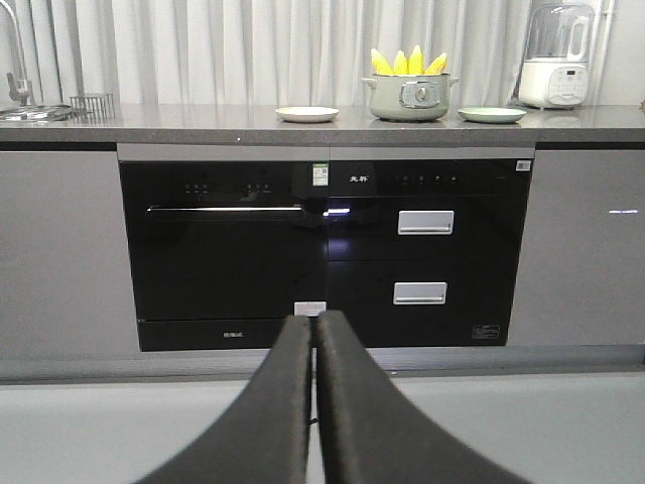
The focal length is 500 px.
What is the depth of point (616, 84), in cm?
199.7
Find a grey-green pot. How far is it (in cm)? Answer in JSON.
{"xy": [410, 99], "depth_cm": 144.8}
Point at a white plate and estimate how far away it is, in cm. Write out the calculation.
Pixel: (307, 113)
Opposite edges: (277, 114), (337, 114)
Size in the image = 337 - 277 = 60 px
Real size ≈ 17.8 cm
Distance from the camera = focal length * real size / size in the image = 500 * 17.8 / 60 = 148.3 cm
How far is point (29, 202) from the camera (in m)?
1.410
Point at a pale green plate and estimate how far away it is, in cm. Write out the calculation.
Pixel: (491, 115)
Opposite edges: (460, 115), (524, 115)
Size in the image = 524 - 460 = 64 px
Real size ≈ 18.1 cm
Distance from the camera = focal length * real size / size in the image = 500 * 18.1 / 64 = 141.4 cm
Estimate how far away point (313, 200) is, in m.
1.454
